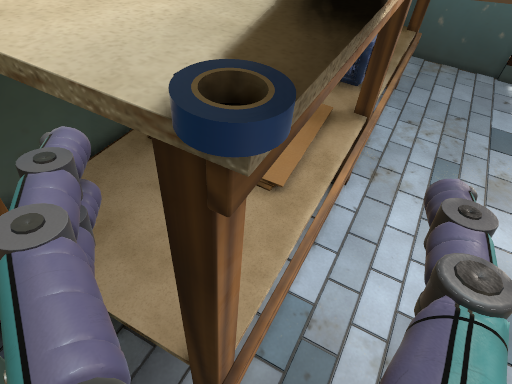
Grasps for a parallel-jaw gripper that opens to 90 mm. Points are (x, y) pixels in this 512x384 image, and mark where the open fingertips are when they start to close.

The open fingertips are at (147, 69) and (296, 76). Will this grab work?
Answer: No

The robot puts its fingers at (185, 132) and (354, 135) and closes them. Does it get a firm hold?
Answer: No

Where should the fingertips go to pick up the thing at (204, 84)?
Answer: [[151, 108], [312, 115]]

